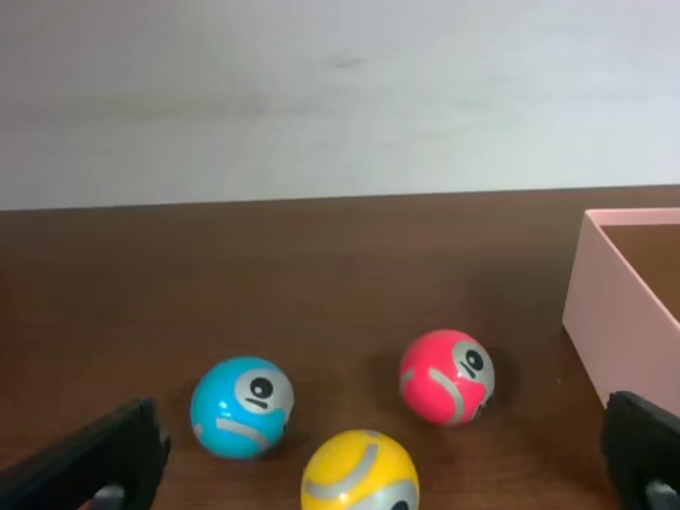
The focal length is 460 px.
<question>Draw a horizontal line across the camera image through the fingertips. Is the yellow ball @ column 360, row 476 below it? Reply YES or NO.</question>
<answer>YES</answer>
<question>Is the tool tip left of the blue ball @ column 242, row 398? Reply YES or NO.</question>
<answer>NO</answer>
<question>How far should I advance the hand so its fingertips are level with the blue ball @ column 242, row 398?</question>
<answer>12 cm</answer>
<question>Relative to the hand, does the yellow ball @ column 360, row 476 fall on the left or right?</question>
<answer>left</answer>
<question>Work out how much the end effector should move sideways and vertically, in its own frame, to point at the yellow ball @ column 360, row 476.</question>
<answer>1 cm to the left, then 11 cm down</answer>
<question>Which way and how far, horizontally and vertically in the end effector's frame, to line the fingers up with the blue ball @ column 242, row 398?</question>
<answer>8 cm to the left, then 11 cm down</answer>
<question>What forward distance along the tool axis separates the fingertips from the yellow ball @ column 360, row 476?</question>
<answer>7 cm</answer>
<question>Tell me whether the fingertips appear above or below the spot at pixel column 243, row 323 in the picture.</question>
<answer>below</answer>
